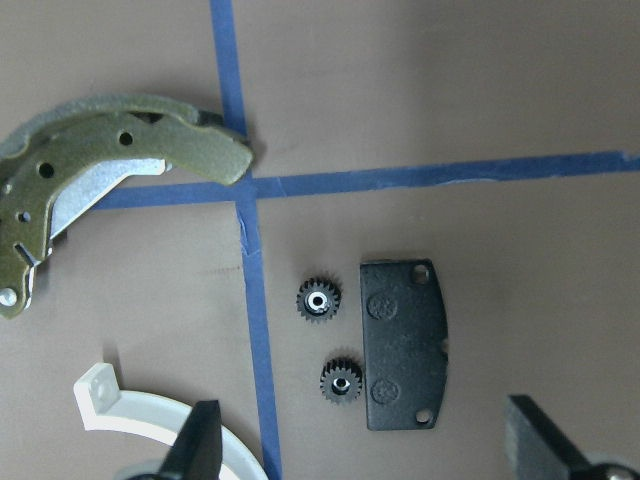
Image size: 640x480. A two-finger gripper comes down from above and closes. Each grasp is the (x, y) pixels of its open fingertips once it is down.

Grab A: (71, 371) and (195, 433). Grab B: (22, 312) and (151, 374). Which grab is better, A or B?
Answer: A

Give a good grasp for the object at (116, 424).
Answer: [[116, 432], [147, 374]]

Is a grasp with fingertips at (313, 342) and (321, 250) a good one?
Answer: Yes

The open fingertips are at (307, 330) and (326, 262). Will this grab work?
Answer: Yes

